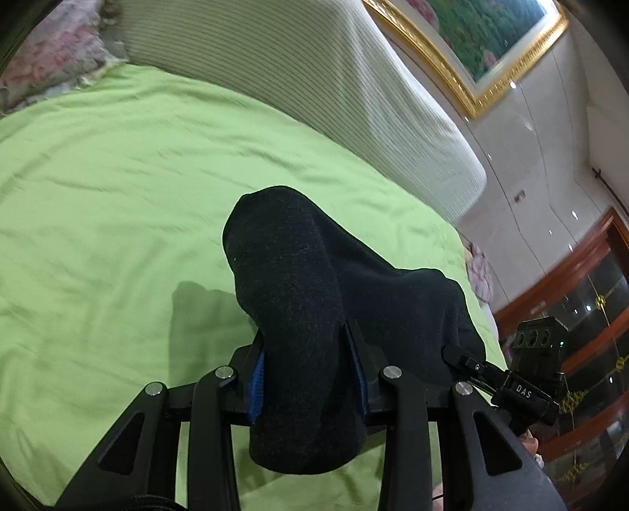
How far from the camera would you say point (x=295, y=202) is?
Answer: 138 mm
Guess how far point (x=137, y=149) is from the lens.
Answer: 229 mm
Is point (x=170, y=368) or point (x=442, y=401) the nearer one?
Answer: Point (x=442, y=401)
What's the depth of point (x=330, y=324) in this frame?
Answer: 109 mm
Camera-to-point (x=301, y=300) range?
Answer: 107 mm
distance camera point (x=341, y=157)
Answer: 535 mm
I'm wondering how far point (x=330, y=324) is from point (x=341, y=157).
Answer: 512 mm
